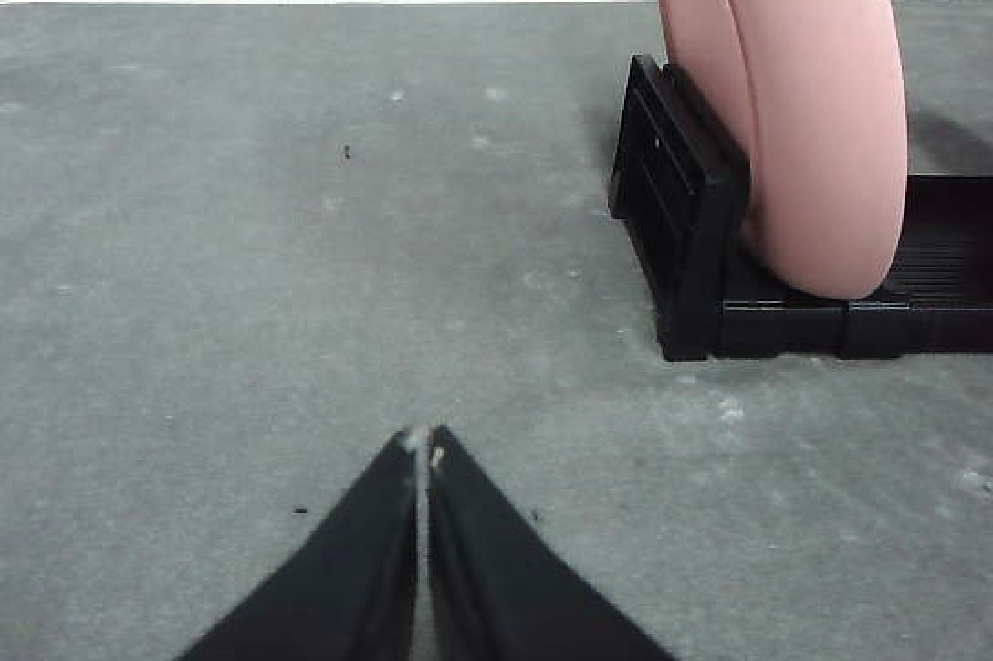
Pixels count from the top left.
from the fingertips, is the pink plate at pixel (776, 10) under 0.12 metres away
nope
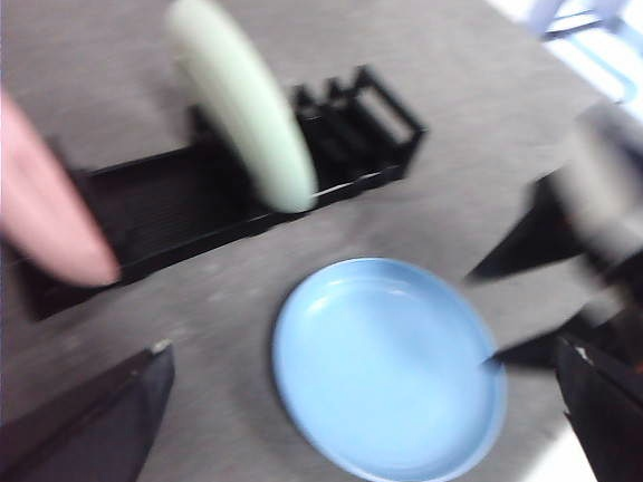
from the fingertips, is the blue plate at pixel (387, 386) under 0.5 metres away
yep
